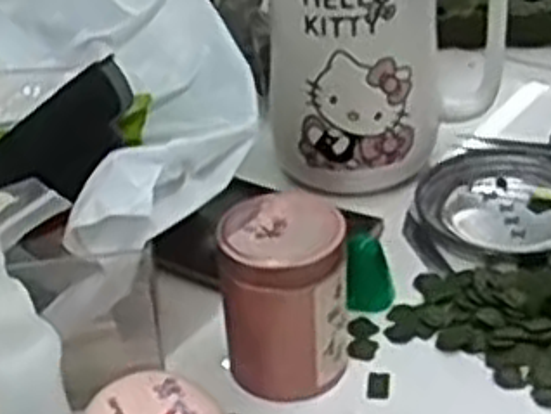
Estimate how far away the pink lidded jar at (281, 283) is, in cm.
39.8
